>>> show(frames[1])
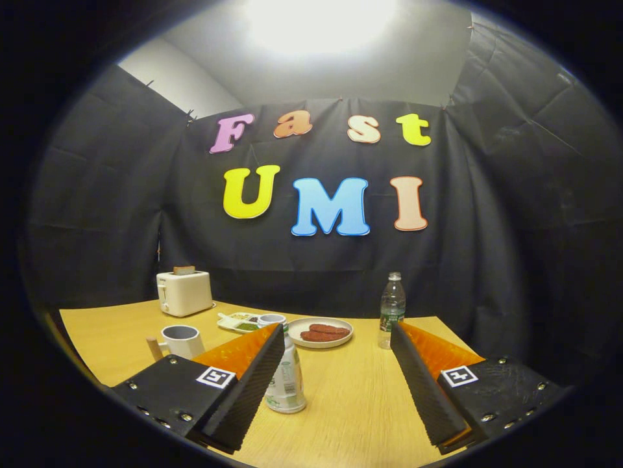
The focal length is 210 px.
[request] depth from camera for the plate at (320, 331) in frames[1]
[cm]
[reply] Approximately 52.1 centimetres.
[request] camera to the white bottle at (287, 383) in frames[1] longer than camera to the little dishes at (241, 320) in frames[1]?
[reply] No.
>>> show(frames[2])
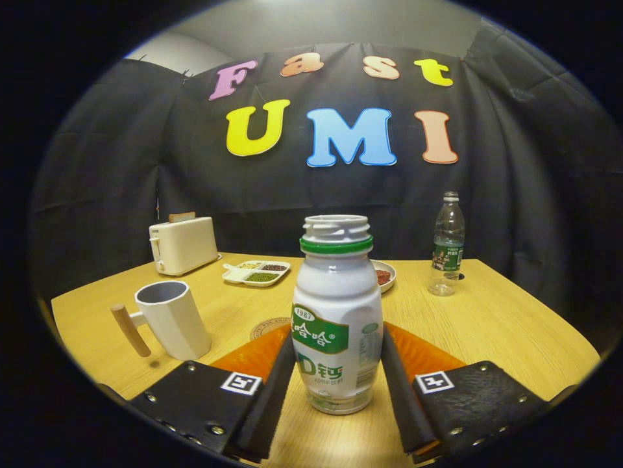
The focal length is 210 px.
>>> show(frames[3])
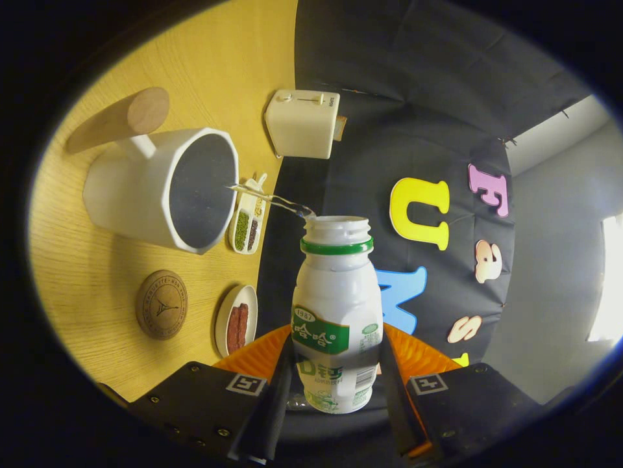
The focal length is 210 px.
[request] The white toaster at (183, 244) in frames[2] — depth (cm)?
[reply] I'd estimate 58.0 centimetres.
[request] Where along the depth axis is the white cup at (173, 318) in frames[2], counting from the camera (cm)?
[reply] It's about 18.3 centimetres away.
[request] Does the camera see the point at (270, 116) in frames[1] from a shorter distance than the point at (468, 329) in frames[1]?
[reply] No.
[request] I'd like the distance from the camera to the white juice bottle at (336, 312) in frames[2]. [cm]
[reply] It's 9.2 centimetres away.
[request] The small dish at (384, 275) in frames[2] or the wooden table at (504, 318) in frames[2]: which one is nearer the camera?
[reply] The wooden table is nearer.
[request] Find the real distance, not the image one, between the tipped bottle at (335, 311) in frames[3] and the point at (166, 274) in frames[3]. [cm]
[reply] I get 19.9 centimetres.
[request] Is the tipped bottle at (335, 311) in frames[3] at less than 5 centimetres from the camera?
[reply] No.
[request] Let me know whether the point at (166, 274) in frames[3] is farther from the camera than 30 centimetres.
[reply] No.
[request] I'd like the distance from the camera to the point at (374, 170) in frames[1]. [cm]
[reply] The depth is 90.3 centimetres.
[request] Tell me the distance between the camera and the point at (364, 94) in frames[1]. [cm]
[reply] That's 100.8 centimetres.
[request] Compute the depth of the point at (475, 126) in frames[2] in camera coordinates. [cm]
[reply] About 54.6 centimetres from the camera.
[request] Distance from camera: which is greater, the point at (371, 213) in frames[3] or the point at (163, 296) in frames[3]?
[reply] The point at (371, 213) in frames[3] is deeper.
